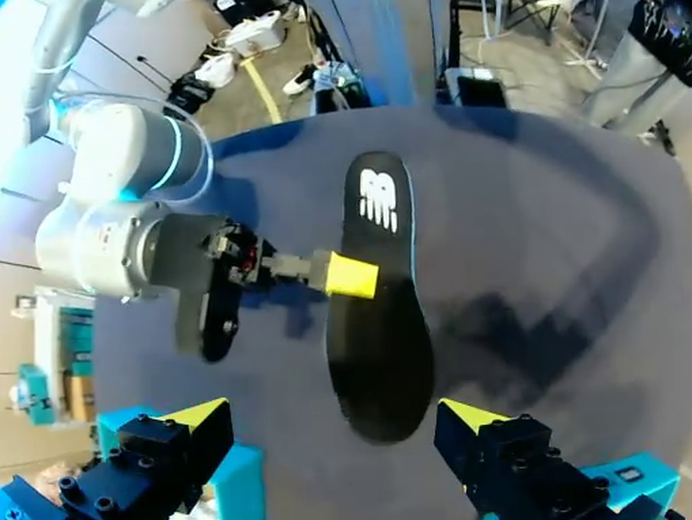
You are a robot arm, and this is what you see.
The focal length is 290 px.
- Is the insole small enough across to fit a 0.082 meters opening?
[A] Yes [B] No
- A
- distance from camera to the insole?
[A] 0.308 meters [B] 0.216 meters [C] 0.439 meters [D] 0.152 meters
- B
